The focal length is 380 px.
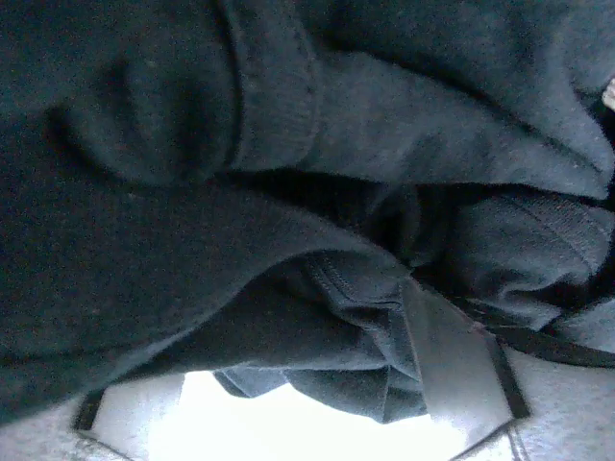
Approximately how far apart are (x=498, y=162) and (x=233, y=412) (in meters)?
0.17

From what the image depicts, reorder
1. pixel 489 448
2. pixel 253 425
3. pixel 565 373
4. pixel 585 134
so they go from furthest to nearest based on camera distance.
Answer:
pixel 253 425 > pixel 585 134 > pixel 489 448 > pixel 565 373

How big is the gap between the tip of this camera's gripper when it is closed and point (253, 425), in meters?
0.10

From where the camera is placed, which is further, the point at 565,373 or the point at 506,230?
the point at 506,230

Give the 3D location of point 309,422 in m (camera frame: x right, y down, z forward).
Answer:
(0.001, 0.107, 0.212)

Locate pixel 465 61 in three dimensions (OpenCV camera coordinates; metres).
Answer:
(0.039, -0.042, 0.091)

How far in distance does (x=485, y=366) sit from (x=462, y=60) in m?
0.07

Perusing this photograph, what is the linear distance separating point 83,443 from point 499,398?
0.08 metres

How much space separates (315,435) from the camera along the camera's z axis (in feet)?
0.72

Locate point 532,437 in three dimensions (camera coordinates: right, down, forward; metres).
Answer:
(0.039, 0.035, 0.064)

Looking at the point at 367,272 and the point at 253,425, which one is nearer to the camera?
the point at 367,272

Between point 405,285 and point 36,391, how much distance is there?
0.10 metres

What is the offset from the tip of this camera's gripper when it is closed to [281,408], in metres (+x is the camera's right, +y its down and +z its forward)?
(-0.013, 0.075, 0.051)

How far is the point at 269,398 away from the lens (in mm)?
194

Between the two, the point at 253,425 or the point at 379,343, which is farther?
the point at 253,425

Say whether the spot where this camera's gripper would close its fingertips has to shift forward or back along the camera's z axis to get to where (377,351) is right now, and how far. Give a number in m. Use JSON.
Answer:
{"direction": "back", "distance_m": 0.019}

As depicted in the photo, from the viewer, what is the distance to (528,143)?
0.326 ft

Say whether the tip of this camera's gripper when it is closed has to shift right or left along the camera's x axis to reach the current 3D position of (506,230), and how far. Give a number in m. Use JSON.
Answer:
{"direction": "right", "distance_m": 0.061}

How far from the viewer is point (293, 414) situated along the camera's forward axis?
20.5 centimetres

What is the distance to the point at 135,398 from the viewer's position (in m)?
0.09

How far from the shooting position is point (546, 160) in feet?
0.34

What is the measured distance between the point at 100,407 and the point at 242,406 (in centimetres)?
13.5

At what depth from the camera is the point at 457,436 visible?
0.293 feet

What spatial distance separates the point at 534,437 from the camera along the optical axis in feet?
0.21

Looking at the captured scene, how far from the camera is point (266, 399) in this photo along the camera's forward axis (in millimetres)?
194

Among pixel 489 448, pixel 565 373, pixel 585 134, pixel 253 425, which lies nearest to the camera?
pixel 565 373
